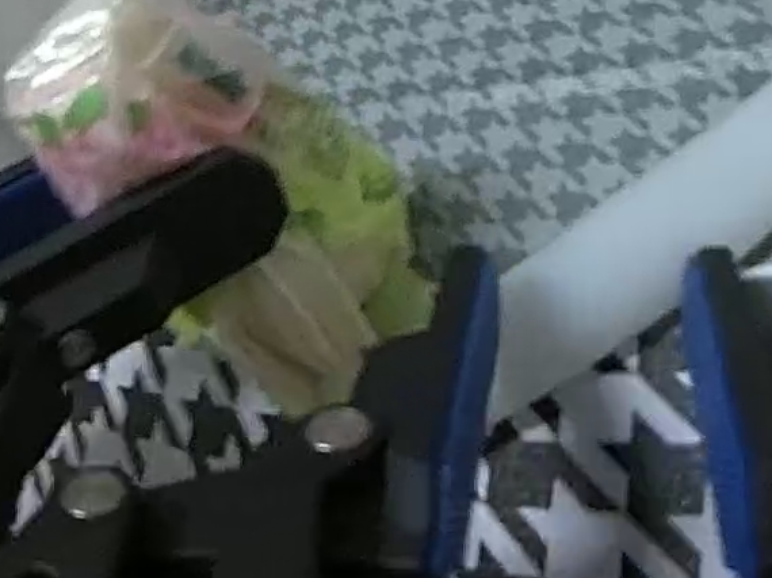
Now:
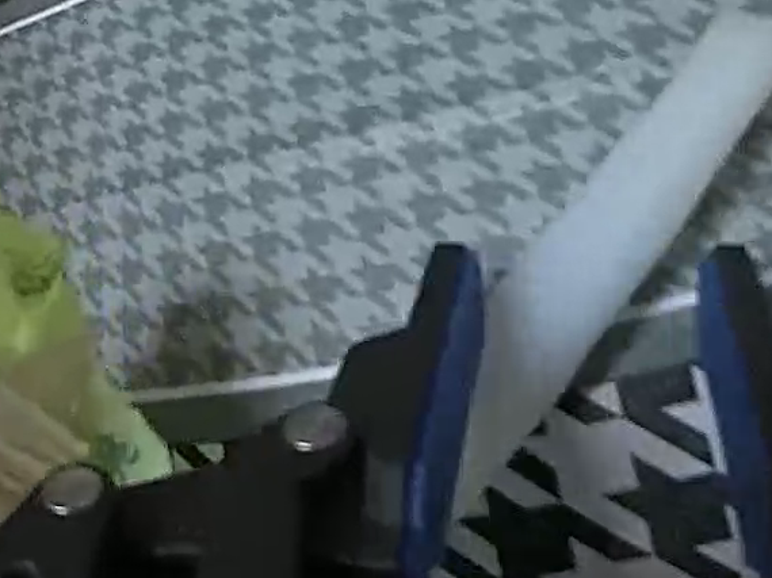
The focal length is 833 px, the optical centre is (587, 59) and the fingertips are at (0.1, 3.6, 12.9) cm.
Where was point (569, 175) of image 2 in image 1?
[650, 147]
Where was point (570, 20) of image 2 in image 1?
[685, 12]
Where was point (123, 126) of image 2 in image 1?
[293, 64]
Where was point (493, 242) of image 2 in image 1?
[566, 197]
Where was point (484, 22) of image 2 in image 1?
[611, 7]
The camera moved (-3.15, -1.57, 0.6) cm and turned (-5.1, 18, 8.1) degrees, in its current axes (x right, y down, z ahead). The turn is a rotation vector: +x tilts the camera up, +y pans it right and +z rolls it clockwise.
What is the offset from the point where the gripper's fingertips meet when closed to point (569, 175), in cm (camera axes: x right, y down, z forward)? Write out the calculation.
Match in image 1: (650, 147)
Lens distortion: small
With the camera's turn undone = (650, 147) rotated by (5.1, -18, -8.1) degrees = (392, 82)
Disparity in x = 392 - 569 = -177 px
Pixels from centre = 392 - 587 = -195 px
Depth = (focal length * move right - pixels from centre * move ahead) / disparity = (833 * (-3.15) - (-195) * 0.6) / (-177) = (-2623.95 - (-117)) / (-177) = -2506.95 / (-177) = 14.2 cm
Right of the camera = (x - centre x) * depth / focal length = (569 - 587) * 14.2 / 833 = -0.3 cm
Down from the camera = (y - centre y) * depth / focal length = (175 - 59) * 14.2 / 833 = 2.0 cm
From the fingertips = (right, down, depth) - fingertips = (-0.3, 2.0, 14.2) - (0.1, 3.6, 12.9) = (-0.4, -1.6, 1.3) cm
If I closed now, would that point be between the fingertips? no
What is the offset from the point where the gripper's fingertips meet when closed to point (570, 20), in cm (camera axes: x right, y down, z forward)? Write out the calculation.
Match in image 1: (685, 12)
Lens distortion: small
With the camera's turn undone = (685, 12) rotated by (5.1, -18, -8.1) degrees = (408, -59)
Disparity in x = 408 - 570 = -162 px
Pixels from centre = 408 - 587 = -179 px
Depth = (focal length * move right - pixels from centre * move ahead) / disparity = (833 * (-3.15) - (-179) * 0.6) / (-162) = (-2623.95 - (-107.4)) / (-162) = -2516.55 / (-162) = 15.5 cm
Right of the camera = (x - centre x) * depth / focal length = (570 - 587) * 15.5 / 833 = -0.3 cm
Down from the camera = (y - centre y) * depth / focal length = (20 - 59) * 15.5 / 833 = -0.7 cm
From the fingertips = (right, down, depth) - fingertips = (-0.3, -0.7, 15.5) - (0.1, 3.6, 12.9) = (-0.4, -4.3, 2.6) cm
If I closed now, would that point be between the fingertips? no
